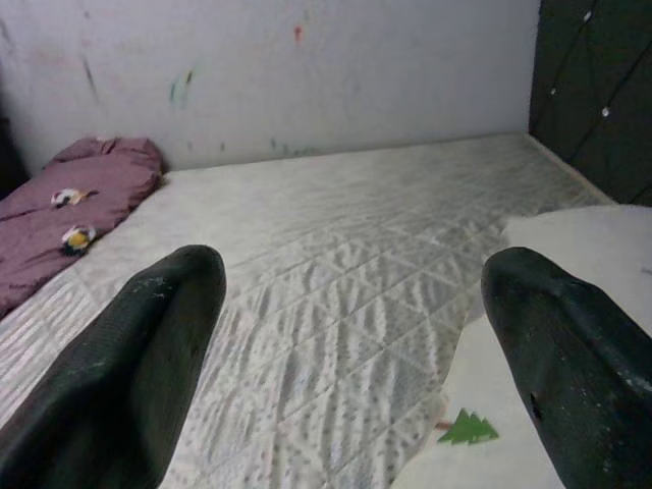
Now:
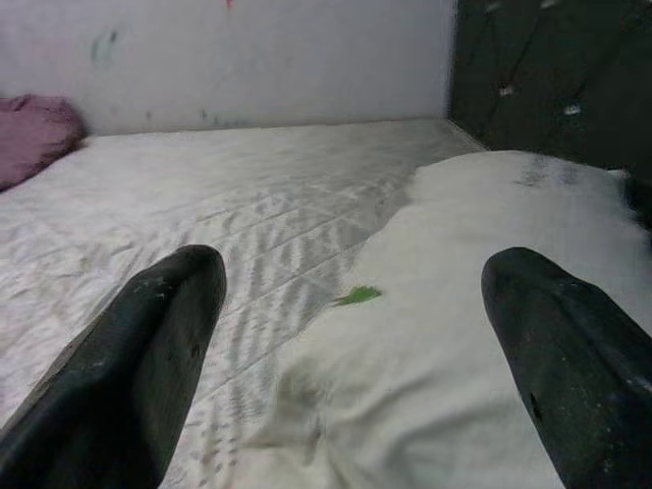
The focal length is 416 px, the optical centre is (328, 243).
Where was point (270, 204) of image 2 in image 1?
[348, 252]
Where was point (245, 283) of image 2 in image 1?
[330, 356]
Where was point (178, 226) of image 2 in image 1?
[259, 281]
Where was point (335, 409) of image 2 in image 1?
out of view
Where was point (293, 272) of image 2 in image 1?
[379, 343]
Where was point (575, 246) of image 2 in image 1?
out of view
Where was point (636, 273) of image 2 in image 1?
out of view
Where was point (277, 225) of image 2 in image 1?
[357, 281]
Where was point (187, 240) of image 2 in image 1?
[269, 299]
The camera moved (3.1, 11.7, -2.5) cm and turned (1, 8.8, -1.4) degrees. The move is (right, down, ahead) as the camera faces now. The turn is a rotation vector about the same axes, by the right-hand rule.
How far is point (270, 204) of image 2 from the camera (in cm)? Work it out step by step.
Match in image 1: (348, 252)
Lens distortion: small
Without the rotation = (348, 252) rotated by (-1, -8.8, 1.4) degrees = (284, 259)
Shift in y = 259 - 204 = 55 px
Pixels from centre = 259 - 243 = 16 px
Depth = (focal length * move down - pixels from centre * move ahead) / shift = (416 * 11.7 - 16 * (-2.5)) / 55 = (4867.2 - (-40)) / 55 = 4907.2 / 55 = 89.2 cm
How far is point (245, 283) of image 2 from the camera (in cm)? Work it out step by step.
Match in image 1: (330, 356)
Lens distortion: small
Without the rotation = (330, 356) rotated by (-1, -8.8, 1.4) degrees = (263, 364)
Shift in y = 364 - 283 = 81 px
Pixels from centre = 364 - 243 = 121 px
Depth = (focal length * move down - pixels from centre * move ahead) / shift = (416 * 11.7 - 121 * (-2.5)) / 81 = (4867.2 - (-302.5)) / 81 = 5169.7 / 81 = 63.8 cm
